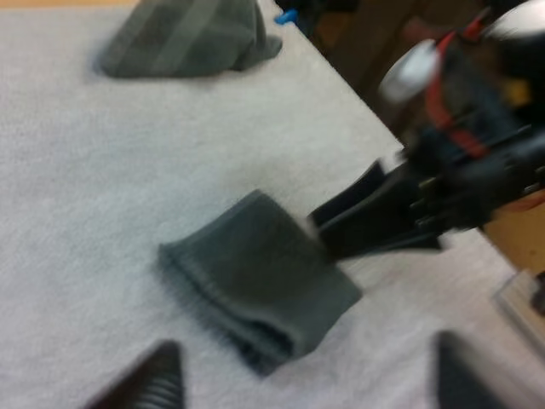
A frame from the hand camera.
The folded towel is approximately fourteen centimetres in width.
